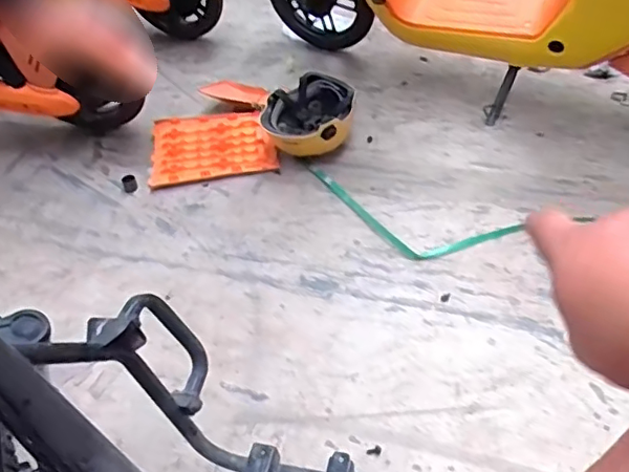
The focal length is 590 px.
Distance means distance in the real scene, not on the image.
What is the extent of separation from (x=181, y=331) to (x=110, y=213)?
87.3cm

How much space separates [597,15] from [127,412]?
4.434 ft

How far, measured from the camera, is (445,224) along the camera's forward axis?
130.9 cm

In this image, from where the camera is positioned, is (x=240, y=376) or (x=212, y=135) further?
(x=212, y=135)

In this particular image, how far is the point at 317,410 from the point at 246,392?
13.6 cm

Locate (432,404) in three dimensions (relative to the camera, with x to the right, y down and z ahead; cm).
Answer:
(20.9, 29.8, 104.0)

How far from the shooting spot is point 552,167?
1.43m

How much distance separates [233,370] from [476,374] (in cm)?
44.9

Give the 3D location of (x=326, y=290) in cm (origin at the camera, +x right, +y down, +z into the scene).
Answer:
(2.5, 11.3, 122.4)

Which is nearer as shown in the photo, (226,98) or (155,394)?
(155,394)

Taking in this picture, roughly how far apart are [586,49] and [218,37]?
122.9 cm

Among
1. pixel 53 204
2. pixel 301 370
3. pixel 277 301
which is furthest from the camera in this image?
pixel 53 204

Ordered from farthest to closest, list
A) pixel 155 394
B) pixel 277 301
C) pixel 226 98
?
1. pixel 226 98
2. pixel 277 301
3. pixel 155 394

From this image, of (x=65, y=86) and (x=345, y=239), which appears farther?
(x=65, y=86)

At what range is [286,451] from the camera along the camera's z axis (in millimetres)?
979

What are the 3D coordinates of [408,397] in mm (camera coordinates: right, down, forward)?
(167, 287, 1045)

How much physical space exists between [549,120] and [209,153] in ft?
3.02

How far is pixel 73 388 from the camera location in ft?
3.56

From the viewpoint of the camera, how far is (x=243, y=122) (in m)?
1.63

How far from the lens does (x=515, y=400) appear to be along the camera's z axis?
3.334 ft

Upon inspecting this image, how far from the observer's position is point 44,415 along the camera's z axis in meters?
0.48

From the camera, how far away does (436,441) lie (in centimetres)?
97.9

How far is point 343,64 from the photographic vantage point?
6.387 feet
